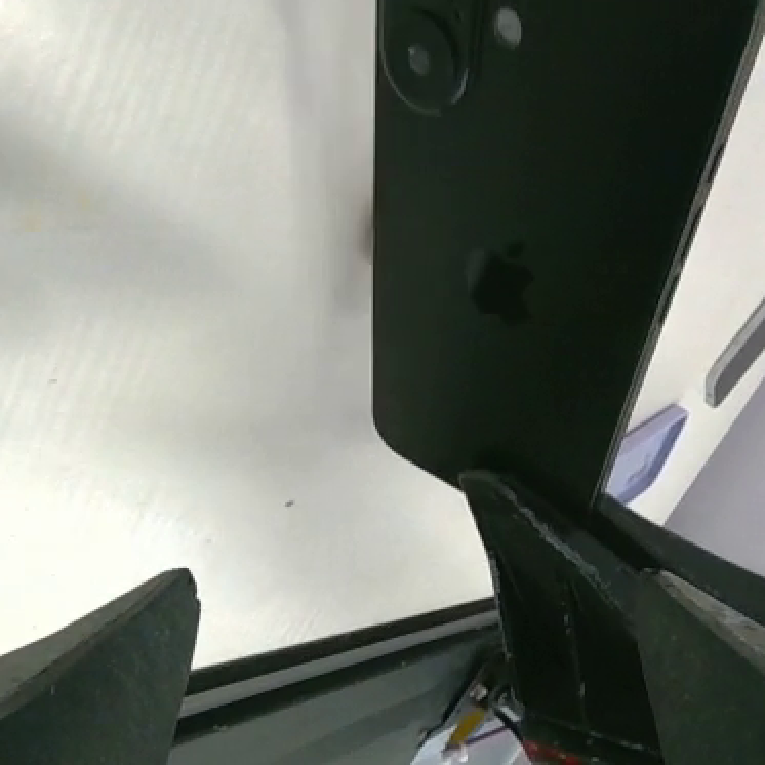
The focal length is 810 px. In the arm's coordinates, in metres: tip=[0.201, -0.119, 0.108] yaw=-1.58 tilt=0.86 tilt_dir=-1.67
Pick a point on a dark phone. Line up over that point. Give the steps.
Dark phone: pixel (552, 117)
Going straight down, the gripper lands at: (118, 355)
Gap right in the image ≈ 0.065 m
Gap up in the image ≈ 0.055 m
Image right, in the arm's axes = (cos(yaw), sin(yaw)) = (cos(-1.58), sin(-1.58)) = (-0.009, -1.000)
Image up, in the arm's axes = (-sin(yaw), cos(yaw)) = (1.000, -0.009)
Move = gap right × image right + gap up × image up = 0.065 × (-0.009, -1.000) + 0.055 × (1.000, -0.009) = (0.054, -0.065) m
Goal = tip + move = (0.201, -0.119) + (0.054, -0.065) = (0.255, -0.184) m
Length of the move = √(0.054² + (-0.065)²) = 0.085 m
Already lined up (within 0.02 m)? 0.085 ≥ 0.02, so no
